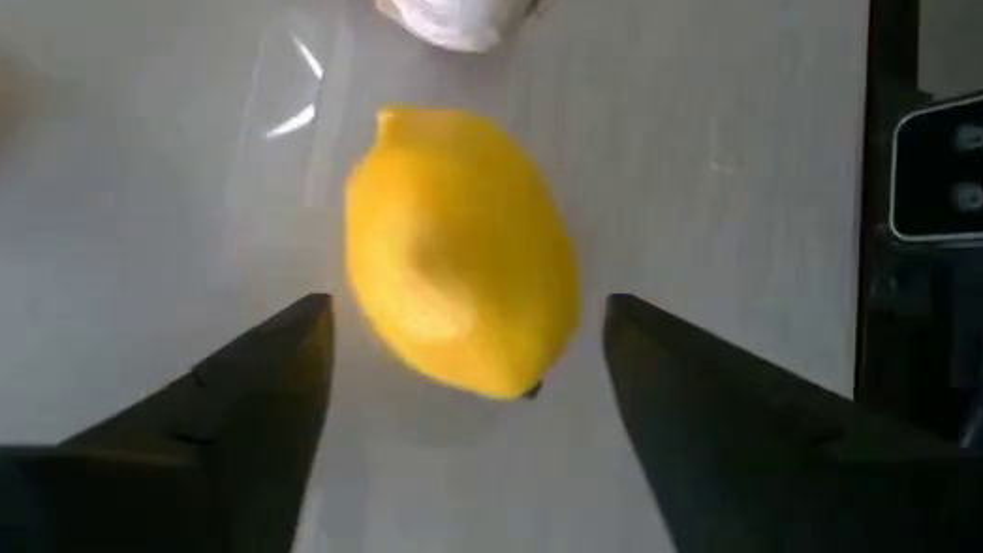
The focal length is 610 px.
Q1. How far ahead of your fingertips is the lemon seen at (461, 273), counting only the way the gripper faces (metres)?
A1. 0.009 m

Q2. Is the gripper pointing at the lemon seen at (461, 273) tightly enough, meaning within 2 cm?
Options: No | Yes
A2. Yes

